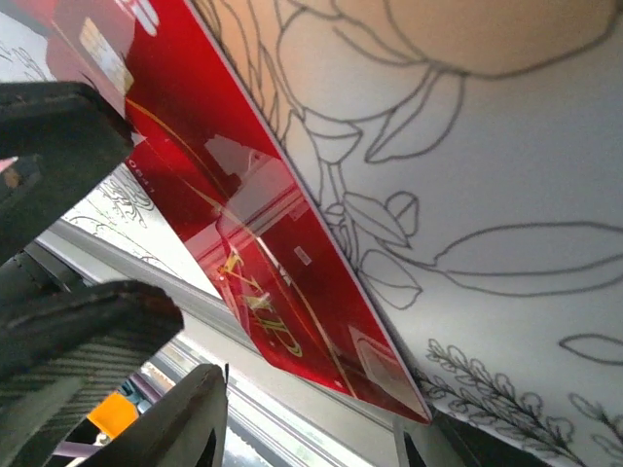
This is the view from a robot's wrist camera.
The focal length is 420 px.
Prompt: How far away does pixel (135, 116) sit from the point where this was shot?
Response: 2.9 inches.

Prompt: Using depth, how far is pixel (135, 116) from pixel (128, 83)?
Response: 0.3 inches.

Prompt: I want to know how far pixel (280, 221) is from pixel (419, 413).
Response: 1.6 inches.

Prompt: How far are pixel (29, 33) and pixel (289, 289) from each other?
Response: 2.9 inches.

